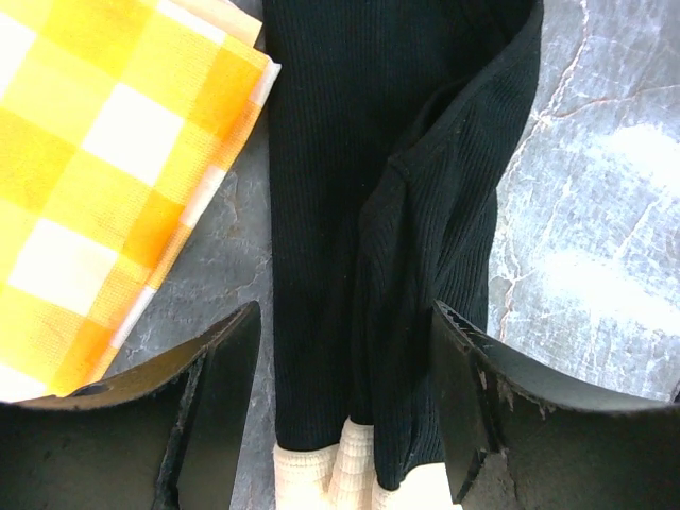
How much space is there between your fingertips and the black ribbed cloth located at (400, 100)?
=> 7.8 cm
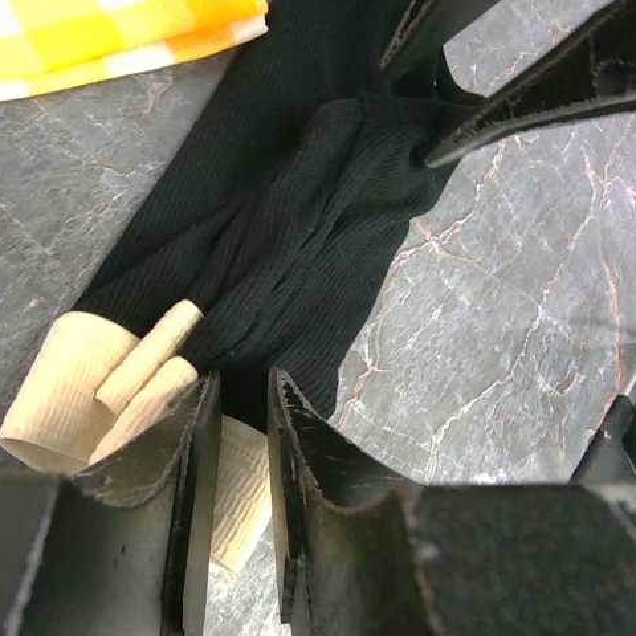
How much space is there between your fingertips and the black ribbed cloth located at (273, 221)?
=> 5.1 cm
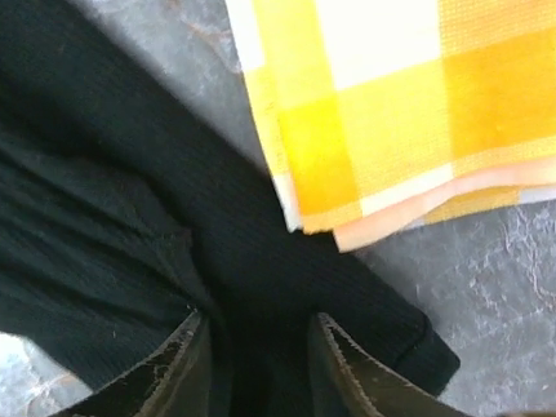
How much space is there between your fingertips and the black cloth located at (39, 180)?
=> 7.1 cm
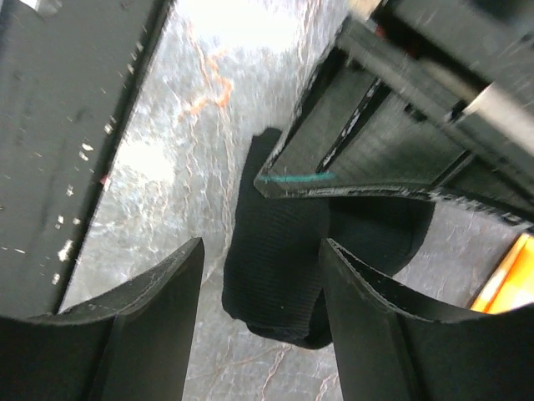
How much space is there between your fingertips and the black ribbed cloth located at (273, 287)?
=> 2.6 cm
